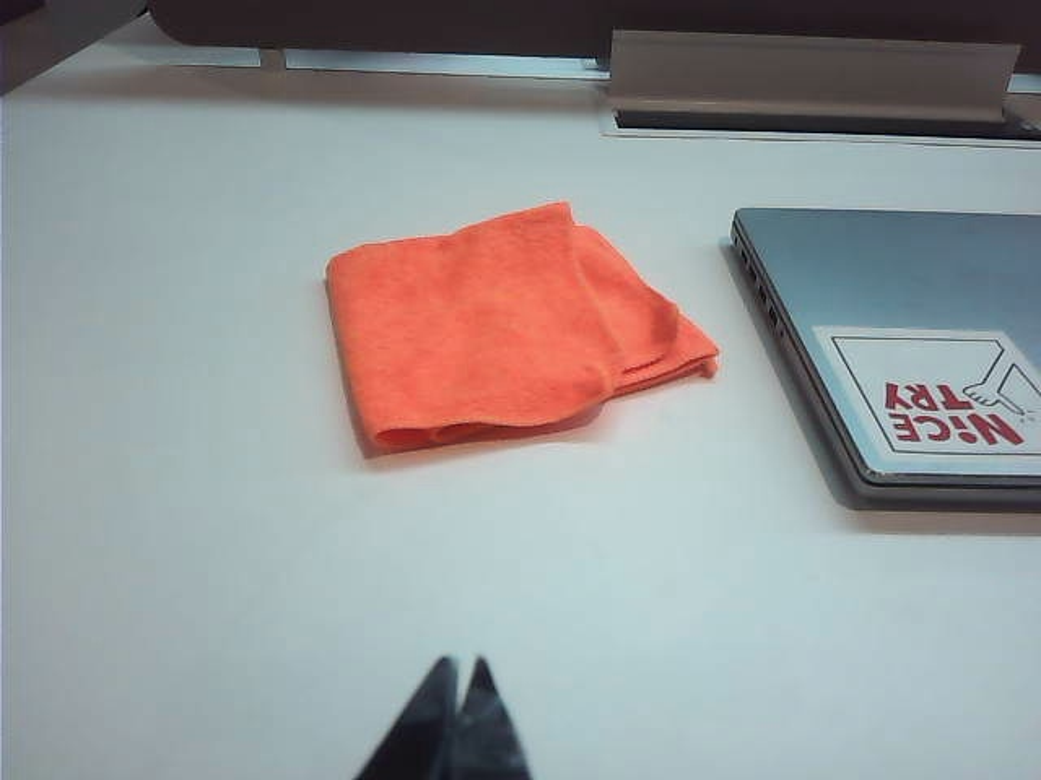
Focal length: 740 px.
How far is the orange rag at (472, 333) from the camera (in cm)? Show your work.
Real span ≈ 16.2 cm
Edge pixels: (340, 363), (659, 293)
Span in pixels = sqrt((659 - 340)^2 + (363 - 293)^2) = 327 px
Distance = focal length * real span / span in pixels = 740 * 16.2 / 327 = 36.7 cm
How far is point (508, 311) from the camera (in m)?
0.36
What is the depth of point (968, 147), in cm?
60.7
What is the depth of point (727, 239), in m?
0.46
